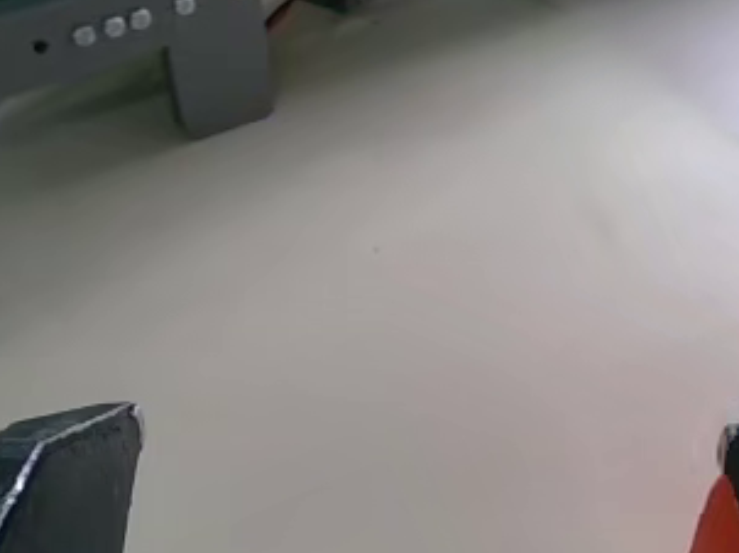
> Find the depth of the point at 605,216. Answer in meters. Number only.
0.354
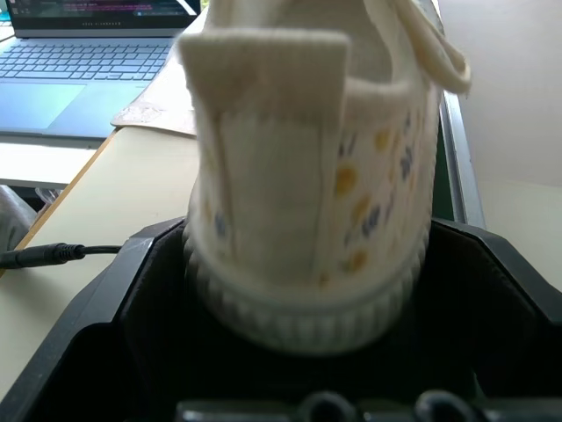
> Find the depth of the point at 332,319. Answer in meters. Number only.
0.061
